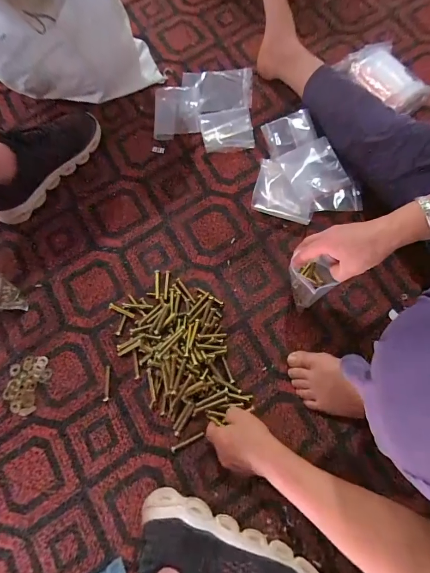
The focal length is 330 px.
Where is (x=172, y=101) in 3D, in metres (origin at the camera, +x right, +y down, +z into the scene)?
(-0.085, -0.383, 0.659)

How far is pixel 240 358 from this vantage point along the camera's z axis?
547 millimetres

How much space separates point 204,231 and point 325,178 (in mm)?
235

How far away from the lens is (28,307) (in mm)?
595

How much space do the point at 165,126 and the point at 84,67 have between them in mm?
165

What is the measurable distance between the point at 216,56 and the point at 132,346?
609 millimetres

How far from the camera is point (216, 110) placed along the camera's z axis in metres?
0.641

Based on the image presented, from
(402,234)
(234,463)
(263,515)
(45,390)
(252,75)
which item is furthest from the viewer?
(252,75)

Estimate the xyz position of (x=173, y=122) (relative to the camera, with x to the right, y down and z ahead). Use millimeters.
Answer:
(-82, -332, 647)

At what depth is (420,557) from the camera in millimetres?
294

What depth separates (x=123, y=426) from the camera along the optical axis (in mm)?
544

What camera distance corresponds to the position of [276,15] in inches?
23.39

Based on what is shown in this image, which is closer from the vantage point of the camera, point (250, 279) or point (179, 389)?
point (179, 389)

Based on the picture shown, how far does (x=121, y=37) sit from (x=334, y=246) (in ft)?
1.846

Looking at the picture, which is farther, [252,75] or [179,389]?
[252,75]

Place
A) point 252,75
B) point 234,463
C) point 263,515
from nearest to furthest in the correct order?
point 234,463 → point 263,515 → point 252,75

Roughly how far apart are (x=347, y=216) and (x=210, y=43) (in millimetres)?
484

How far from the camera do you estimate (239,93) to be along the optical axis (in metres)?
0.634

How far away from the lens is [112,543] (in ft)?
1.672

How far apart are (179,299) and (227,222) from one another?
0.543 feet

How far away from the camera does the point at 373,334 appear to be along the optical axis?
532 mm

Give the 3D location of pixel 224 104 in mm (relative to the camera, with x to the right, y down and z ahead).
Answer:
(20, -371, 644)

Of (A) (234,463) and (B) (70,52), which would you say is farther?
(B) (70,52)
